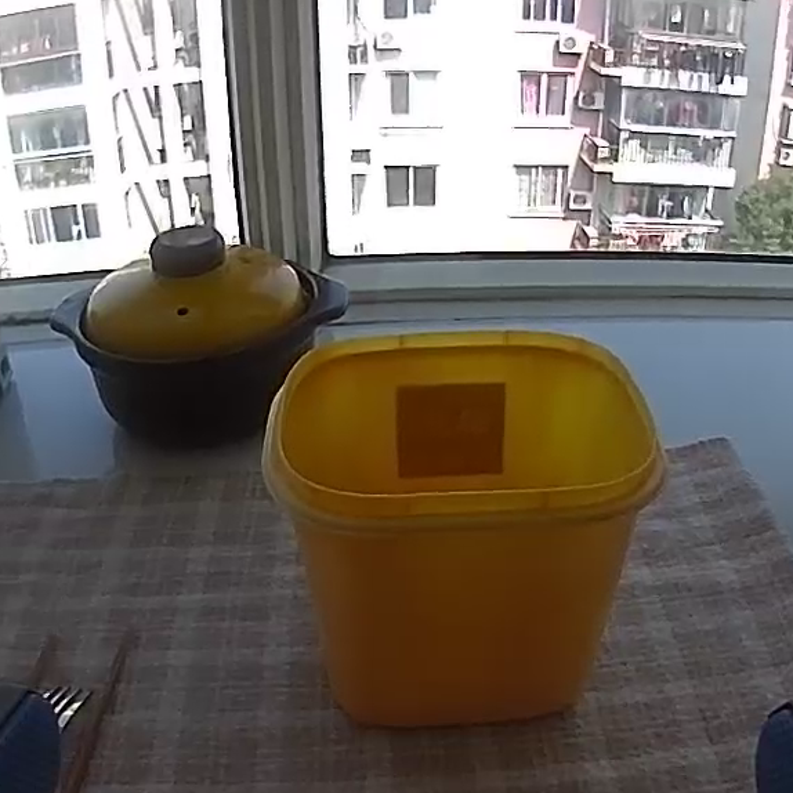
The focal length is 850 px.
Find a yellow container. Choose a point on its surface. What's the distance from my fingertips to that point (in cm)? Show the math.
Where the fingertips would meet: pixel (408, 683), depth: about 12.9 cm
Yellow container: pixel (481, 449), depth: about 39.9 cm
Ahead = object depth - fingertip depth = 39.9 - 12.9 = 27.0 cm
Right of the fingertips: about 3.6 cm
Down from the fingertips: about -3.6 cm
Total distance = sqrt(ahead^2 + right^2 + down^2) = sqrt(27.0^2 + 3.6^2 + (-3.6)^2) = 27.5 cm
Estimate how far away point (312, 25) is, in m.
0.59
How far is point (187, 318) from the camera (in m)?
0.50
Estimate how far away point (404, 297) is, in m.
0.71
